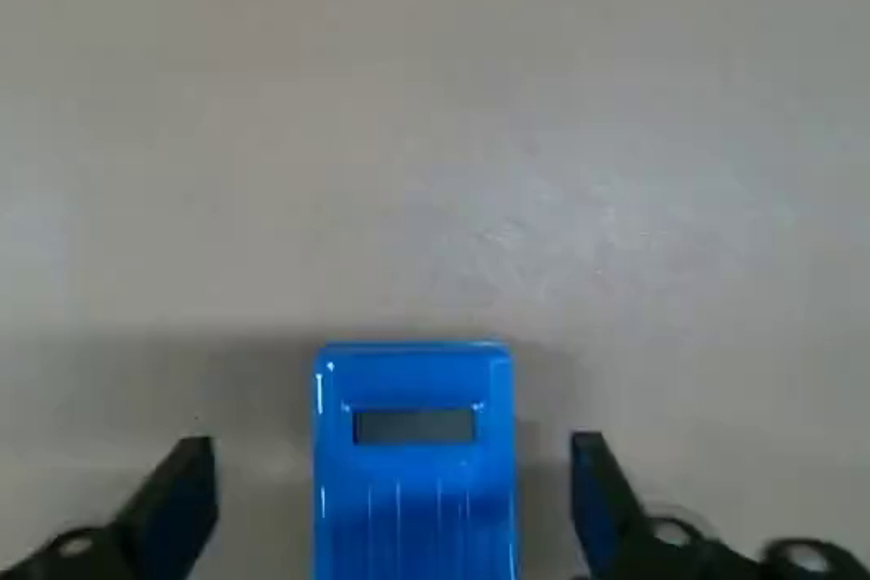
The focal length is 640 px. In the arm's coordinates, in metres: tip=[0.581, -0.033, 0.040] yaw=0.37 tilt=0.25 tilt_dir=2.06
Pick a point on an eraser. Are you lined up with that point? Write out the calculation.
Eraser: pixel (416, 479)
Going straight down, the gripper lands at: (398, 441)
Error right in the picture ≈ 0.004 m
Error up in the picture ≈ -0.008 m
Picture right, in the arm's axes = (cos(yaw), sin(yaw)) = (cos(0.37), sin(0.37)) = (0.932, 0.362)
Picture up, in the arm's axes = (-sin(yaw), cos(yaw)) = (-0.362, 0.932)
Move = error right × picture right + error up × picture up = 0.004 × (0.932, 0.362) + (-0.008) × (-0.362, 0.932) = (0.007, -0.006) m
New position = tip + move = (0.581, -0.033) + (0.007, -0.006) = (0.588, -0.039) m
Length of the move = √(0.007² + (-0.006)²) = 0.009 m
Lined up (within 0.02 m)? 0.009 < 0.02, so yes
